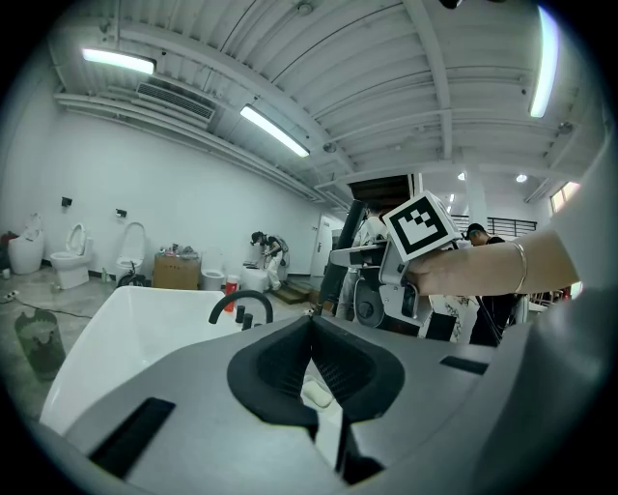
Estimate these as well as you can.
1. i need the depth for pixel (302, 244)
Give it in meters.
5.54 m
2. i need the depth for pixel (243, 204)
Give it in meters.
3.75 m
3. i need the depth for pixel (358, 175)
Give it in meters.
3.57 m
4. i need the depth for pixel (239, 140)
Give it in meters.
3.16 m
5. i need the depth for pixel (180, 266)
Give it in meters.
2.02 m
